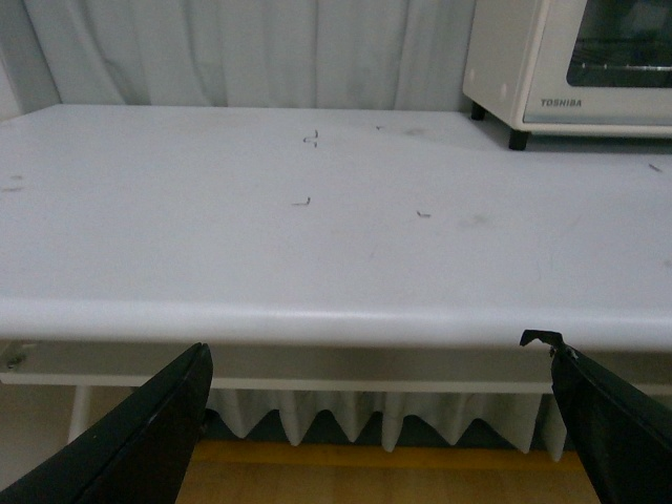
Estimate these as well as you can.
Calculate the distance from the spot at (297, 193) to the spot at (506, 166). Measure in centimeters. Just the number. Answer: 23.4
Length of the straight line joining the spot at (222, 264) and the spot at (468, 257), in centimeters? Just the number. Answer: 17.9
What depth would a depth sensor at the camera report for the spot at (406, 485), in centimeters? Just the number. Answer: 91.2
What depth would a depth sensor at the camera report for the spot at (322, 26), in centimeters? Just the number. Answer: 58.2
